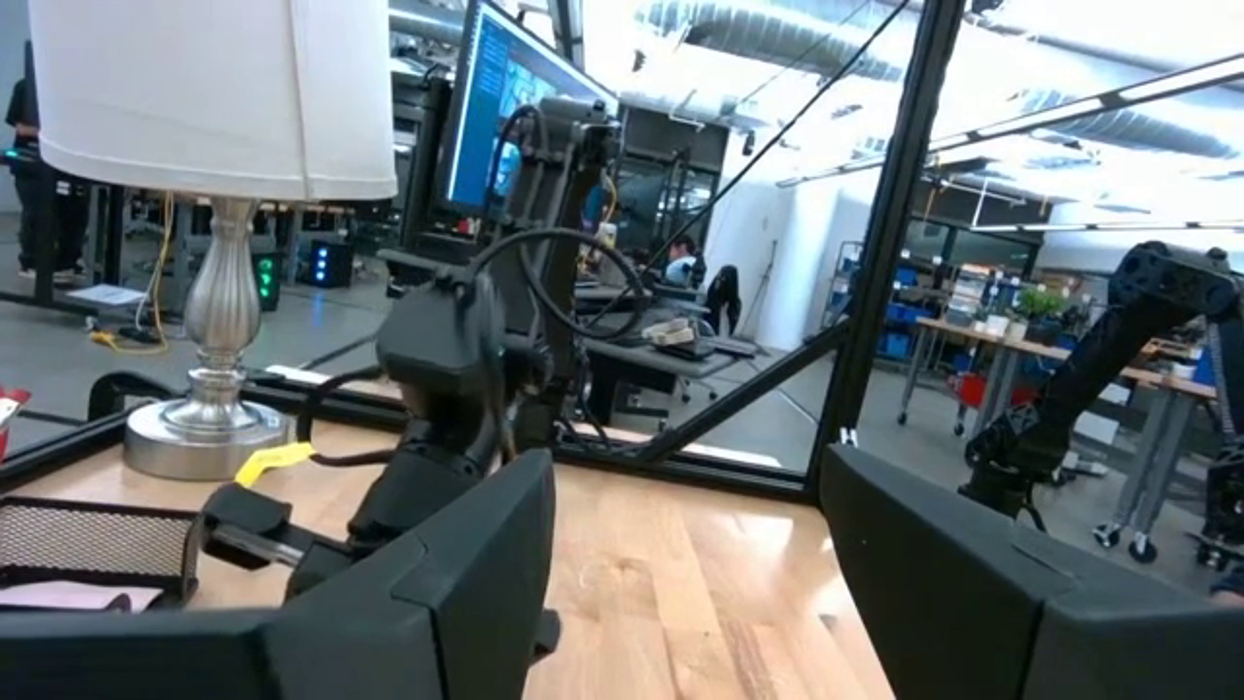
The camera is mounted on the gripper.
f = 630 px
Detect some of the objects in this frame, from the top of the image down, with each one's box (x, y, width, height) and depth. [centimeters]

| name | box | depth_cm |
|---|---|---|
| table lamp | [29, 0, 368, 480] | 43.1 |
| green potted plant | [1015, 288, 48, 56] | 400.5 |
| green potted plant | [1005, 305, 23, 35] | 391.6 |
| wooden workbench | [900, 319, 317, 245] | 316.5 |
| wooden workbench | [17, 424, 875, 276] | 50.8 |
| black mesh tray | [0, 496, 202, 111] | 36.3 |

